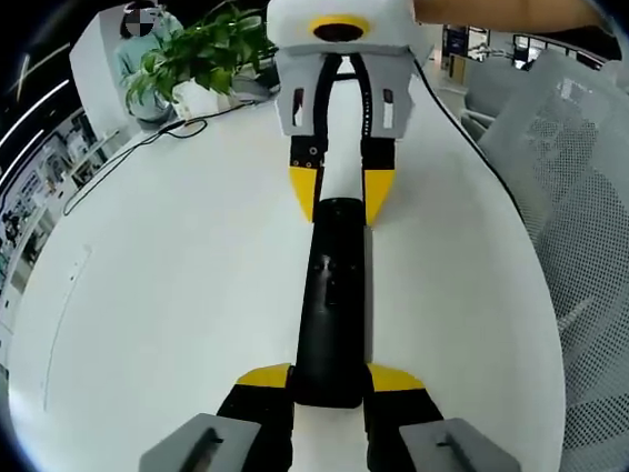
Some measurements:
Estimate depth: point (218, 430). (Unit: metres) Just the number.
0.046
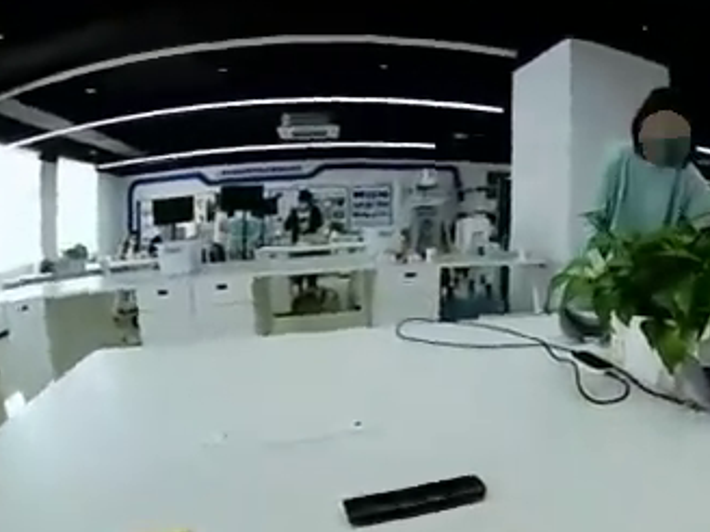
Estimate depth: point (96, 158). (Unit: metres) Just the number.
5.380
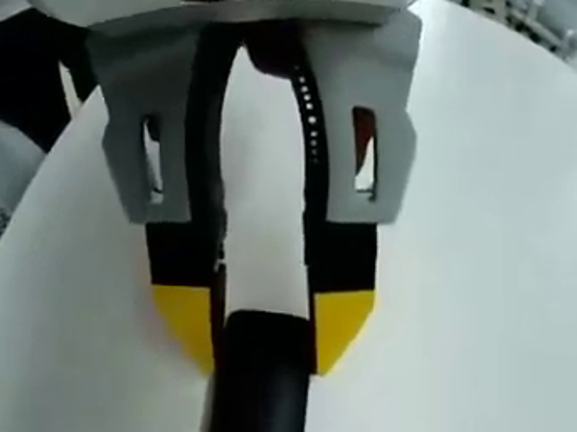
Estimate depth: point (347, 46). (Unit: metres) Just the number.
0.085
